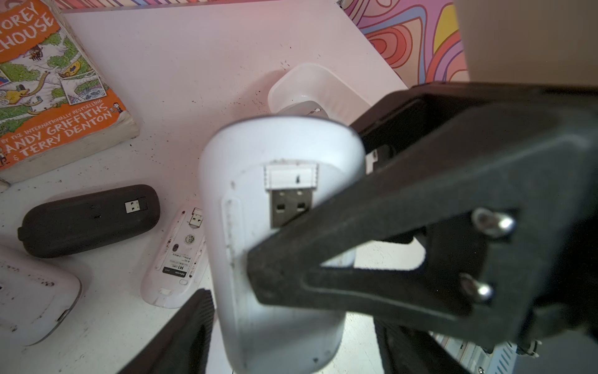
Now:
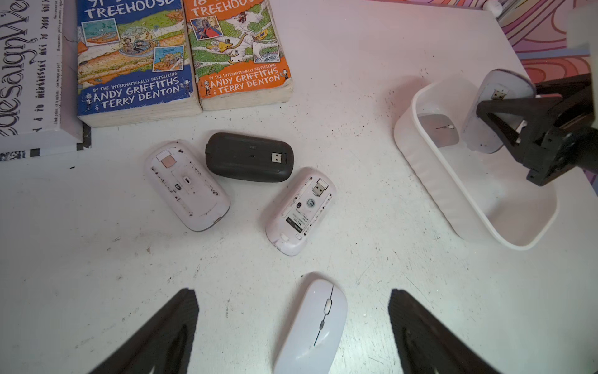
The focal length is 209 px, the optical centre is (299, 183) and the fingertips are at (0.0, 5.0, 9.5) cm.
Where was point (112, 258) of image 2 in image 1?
out of view
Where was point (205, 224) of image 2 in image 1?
[44, 330]
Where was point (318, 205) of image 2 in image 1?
[199, 237]
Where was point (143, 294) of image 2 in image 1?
out of view
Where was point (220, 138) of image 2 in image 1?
[39, 213]
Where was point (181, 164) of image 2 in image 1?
out of view
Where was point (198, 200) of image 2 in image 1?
[24, 304]
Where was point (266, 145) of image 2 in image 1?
[112, 197]
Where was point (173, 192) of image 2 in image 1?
out of view
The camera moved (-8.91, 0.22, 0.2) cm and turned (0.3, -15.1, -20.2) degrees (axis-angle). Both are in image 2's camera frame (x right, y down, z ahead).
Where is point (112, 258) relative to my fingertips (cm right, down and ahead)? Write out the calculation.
Match in image 1: out of view, so can't triangulate
Depth by eye ≈ 22.8 cm
Right of the camera ≈ -20.5 cm
Down from the camera ≈ 7.7 cm
From the fingertips = (right, down, depth) − fingertips = (-20.5, 7.7, 22.8) − (0.0, 5.0, 9.5) = (-20.5, 2.7, 13.3) cm
If I closed now, would that point be between the fingertips? no
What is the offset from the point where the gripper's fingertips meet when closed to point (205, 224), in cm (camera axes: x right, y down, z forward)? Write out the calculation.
Match in image 1: (44, 330)
Lens distortion: small
With the camera's turn undone = (44, 330) rotated by (-0.3, 15.1, 20.2) degrees = (125, 230)
Shift in x = 125 − 205 = -80 px
Pixels from centre = 125 − 299 = -174 px
Depth = (focal length × move right − pixels from centre × move ahead) ÷ shift = (209 × (-8.91) − (-174) × 0.2) ÷ (-80) = (-1862.19 − (-34.8)) ÷ (-80) = -1827.39 ÷ (-80) = 22.8 cm
Right of the camera ≈ -10.3 cm
Down from the camera ≈ 4.2 cm
From the fingertips = (right, down, depth) − fingertips = (-10.3, 4.2, 22.8) − (0.0, 5.0, 9.5) = (-10.3, -0.8, 13.3) cm
If I closed now, would that point be between the fingertips? no
